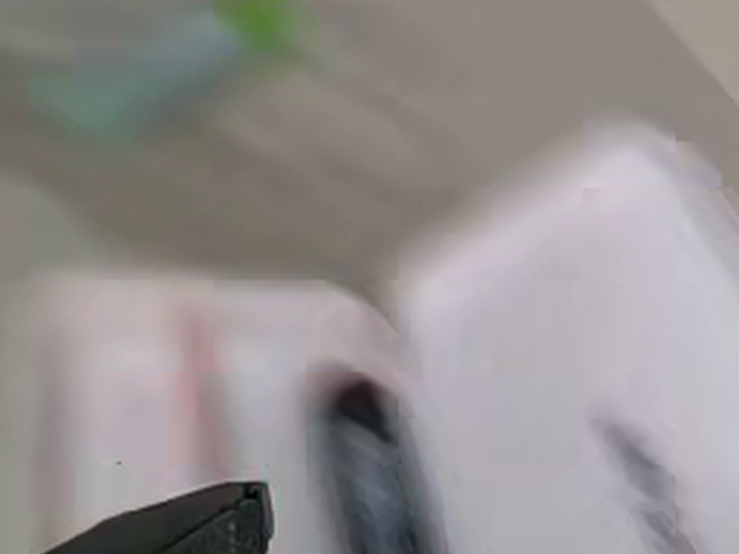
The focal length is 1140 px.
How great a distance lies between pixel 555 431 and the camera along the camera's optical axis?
0.25 m

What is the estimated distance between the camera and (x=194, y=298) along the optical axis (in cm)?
31.9

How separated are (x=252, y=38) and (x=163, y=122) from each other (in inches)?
2.72

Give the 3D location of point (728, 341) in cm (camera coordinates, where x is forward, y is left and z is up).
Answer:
(23.5, -7.7, -1.3)

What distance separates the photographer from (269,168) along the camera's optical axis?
1.246 ft

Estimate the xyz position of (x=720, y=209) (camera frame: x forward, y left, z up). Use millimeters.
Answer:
(262, -82, 16)

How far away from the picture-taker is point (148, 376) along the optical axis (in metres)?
0.29

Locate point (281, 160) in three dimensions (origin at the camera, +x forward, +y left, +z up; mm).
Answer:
(385, 27, 37)

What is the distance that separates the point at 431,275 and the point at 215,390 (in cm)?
6.3

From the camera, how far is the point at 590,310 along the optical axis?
0.27m

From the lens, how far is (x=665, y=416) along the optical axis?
9.22 inches

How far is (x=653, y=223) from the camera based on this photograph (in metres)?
0.27

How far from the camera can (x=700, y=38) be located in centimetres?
53.8

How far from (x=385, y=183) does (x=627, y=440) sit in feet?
0.55

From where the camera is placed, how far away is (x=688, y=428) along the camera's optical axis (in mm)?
229
